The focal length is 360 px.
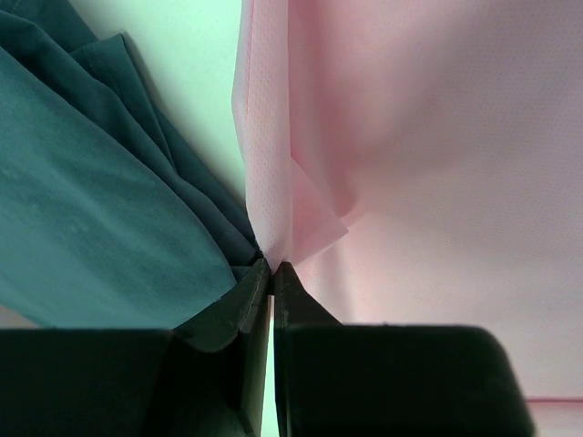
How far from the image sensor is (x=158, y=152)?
0.189 metres

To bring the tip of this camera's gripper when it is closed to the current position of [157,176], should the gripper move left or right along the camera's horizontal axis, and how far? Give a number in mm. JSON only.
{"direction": "left", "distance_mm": 60}

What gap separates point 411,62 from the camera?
0.425ft

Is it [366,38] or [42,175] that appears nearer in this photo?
[366,38]

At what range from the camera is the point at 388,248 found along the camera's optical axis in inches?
7.18

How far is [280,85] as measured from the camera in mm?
128

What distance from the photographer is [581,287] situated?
147 mm

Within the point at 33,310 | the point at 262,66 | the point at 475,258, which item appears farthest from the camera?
the point at 33,310

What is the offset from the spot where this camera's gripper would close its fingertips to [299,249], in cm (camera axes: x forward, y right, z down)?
(1.6, 1.1, -0.5)

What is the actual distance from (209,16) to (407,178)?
115 millimetres

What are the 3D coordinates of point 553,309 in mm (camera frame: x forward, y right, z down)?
(158, 119, 39)

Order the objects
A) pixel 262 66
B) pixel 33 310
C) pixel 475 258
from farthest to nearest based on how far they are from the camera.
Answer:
pixel 33 310
pixel 475 258
pixel 262 66

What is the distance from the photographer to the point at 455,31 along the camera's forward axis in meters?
0.118

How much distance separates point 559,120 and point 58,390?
0.151 metres

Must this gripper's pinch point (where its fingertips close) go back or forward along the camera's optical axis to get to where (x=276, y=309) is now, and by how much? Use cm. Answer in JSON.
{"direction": "back", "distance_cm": 5.7}

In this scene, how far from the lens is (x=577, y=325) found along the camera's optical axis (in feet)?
0.515

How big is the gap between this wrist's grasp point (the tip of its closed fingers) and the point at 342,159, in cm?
5.9

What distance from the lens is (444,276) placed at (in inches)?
6.92

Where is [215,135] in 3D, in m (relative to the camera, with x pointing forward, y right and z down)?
(0.195, -0.040, -0.049)

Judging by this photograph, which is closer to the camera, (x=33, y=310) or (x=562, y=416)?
(x=562, y=416)

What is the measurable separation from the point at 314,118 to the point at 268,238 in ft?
0.202

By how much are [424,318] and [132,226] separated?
16.3 centimetres

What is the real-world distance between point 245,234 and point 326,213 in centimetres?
5.8

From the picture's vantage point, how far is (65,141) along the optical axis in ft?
0.527

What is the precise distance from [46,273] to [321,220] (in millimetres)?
176

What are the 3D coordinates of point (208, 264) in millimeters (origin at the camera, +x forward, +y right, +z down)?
(184, -41, 21)
